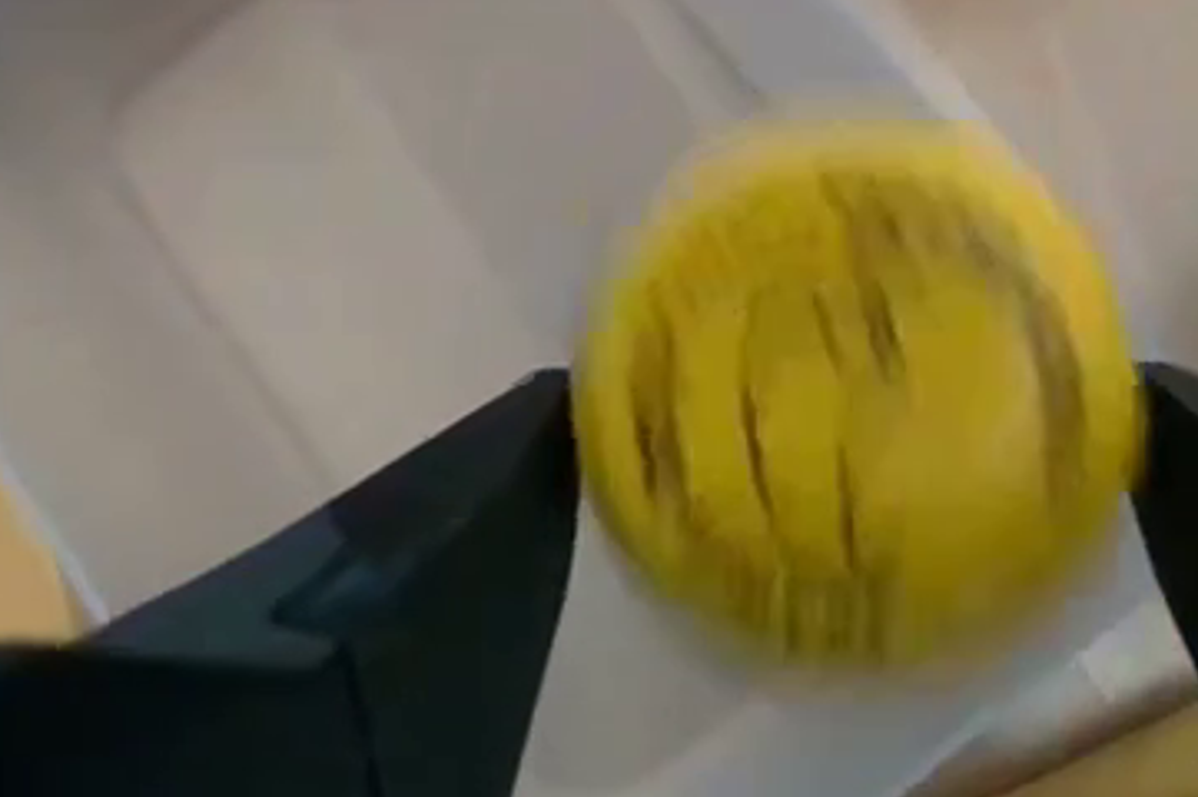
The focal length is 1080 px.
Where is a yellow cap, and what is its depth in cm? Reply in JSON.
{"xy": [861, 423], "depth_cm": 8.9}
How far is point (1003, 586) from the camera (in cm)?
8.8
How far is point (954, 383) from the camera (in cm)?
8.9
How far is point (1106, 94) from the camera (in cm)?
20.7
